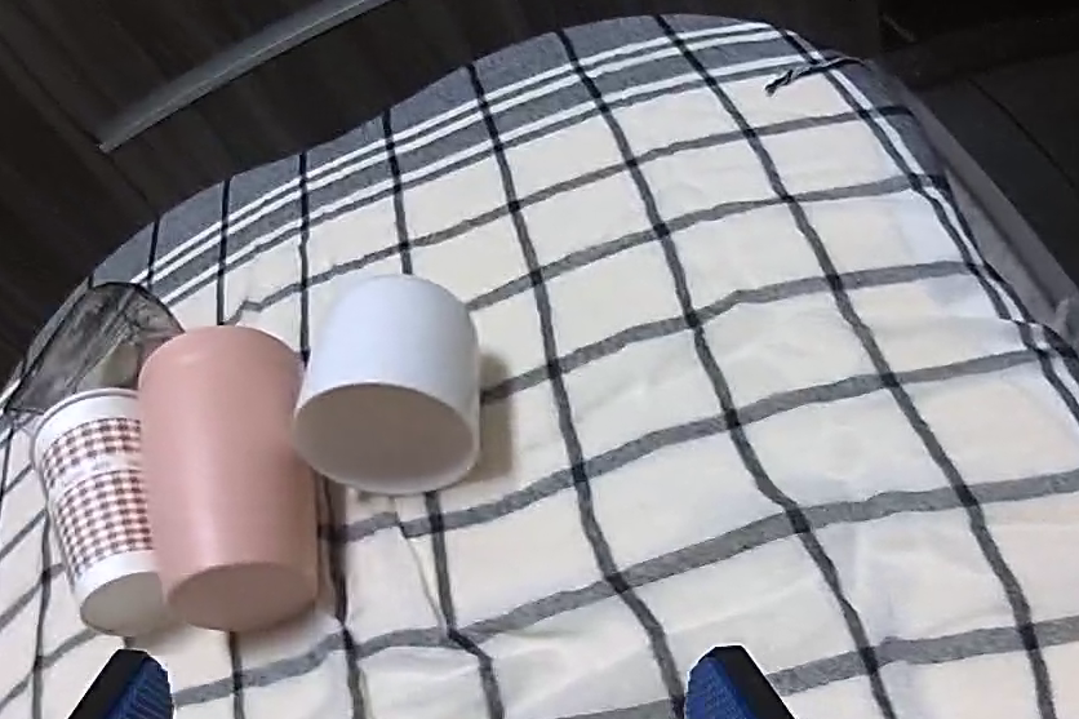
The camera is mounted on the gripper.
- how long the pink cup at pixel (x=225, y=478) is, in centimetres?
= 12.0
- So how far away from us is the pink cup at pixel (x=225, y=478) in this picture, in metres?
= 0.286
